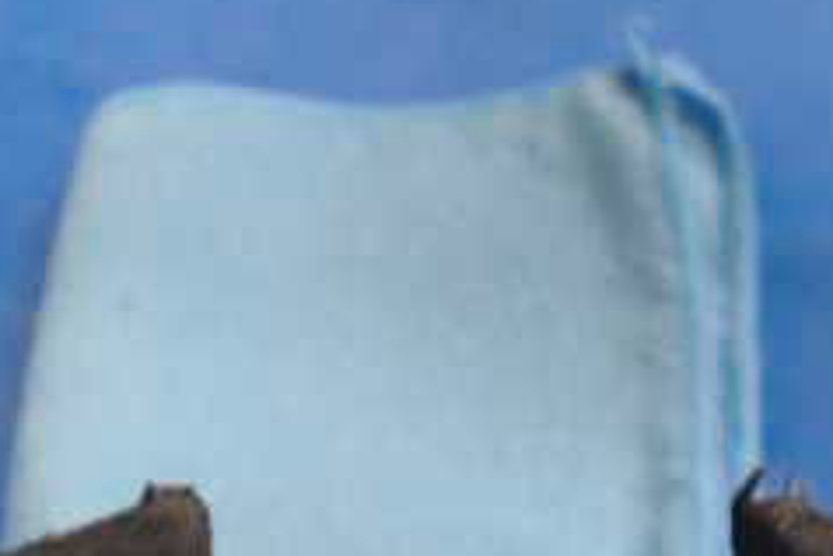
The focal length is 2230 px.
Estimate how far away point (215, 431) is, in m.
0.454
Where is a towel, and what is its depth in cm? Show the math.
Location: (393, 389)
Edges: (23, 393), (757, 377)
Apparent size = √((757 − 23)² + (393 − 377)²) = 734 px
Physical size ≈ 15.2 cm
Depth = focal length × physical size ÷ apparent size = 2230 × 15.2 ÷ 734 = 46.2 cm
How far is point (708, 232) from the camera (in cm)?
46.8
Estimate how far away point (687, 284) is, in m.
0.462
